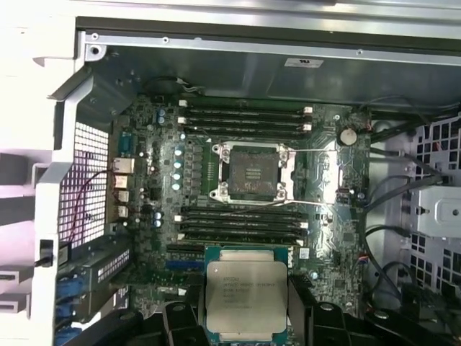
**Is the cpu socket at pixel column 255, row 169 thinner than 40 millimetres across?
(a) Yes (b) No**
b

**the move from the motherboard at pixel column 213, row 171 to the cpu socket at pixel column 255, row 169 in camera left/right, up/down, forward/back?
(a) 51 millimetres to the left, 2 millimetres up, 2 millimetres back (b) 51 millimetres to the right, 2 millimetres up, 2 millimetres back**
b

